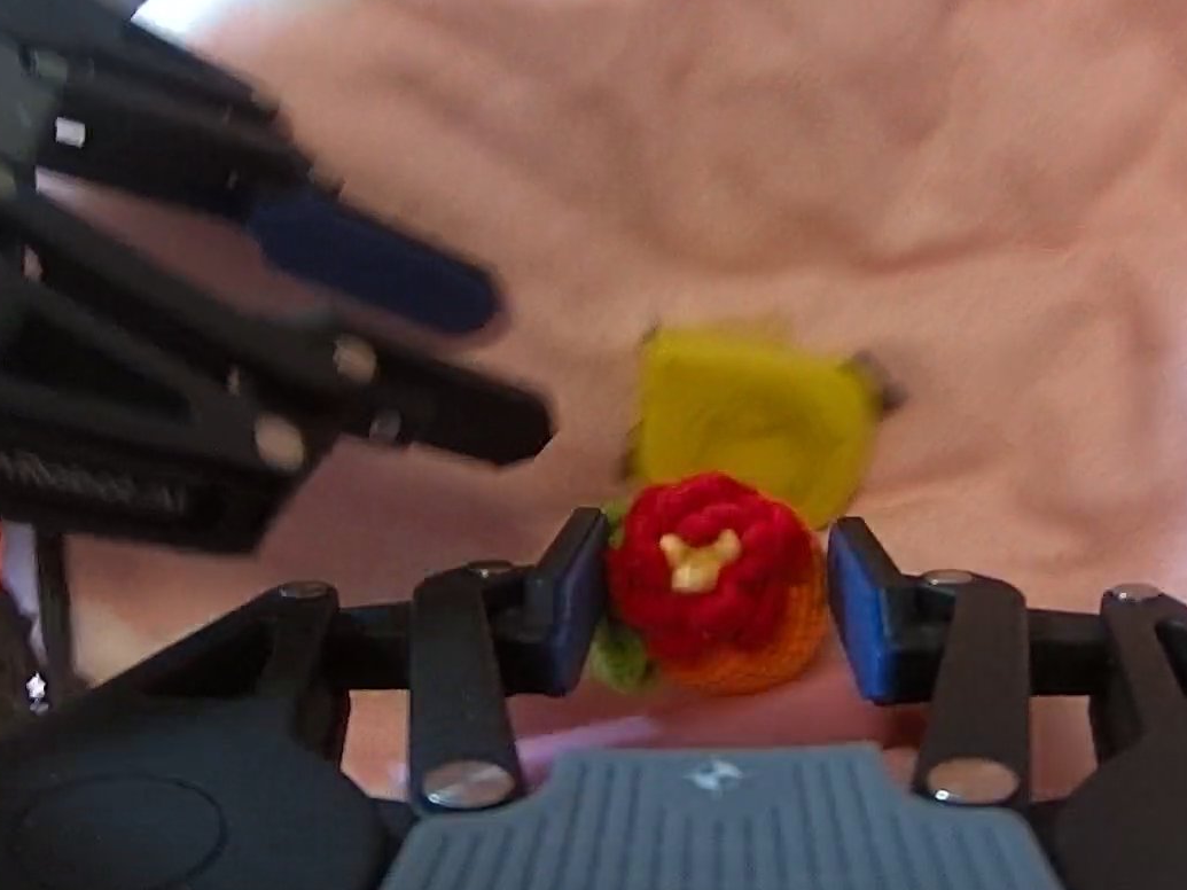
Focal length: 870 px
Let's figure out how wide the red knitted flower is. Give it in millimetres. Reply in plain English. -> About 28 millimetres across.
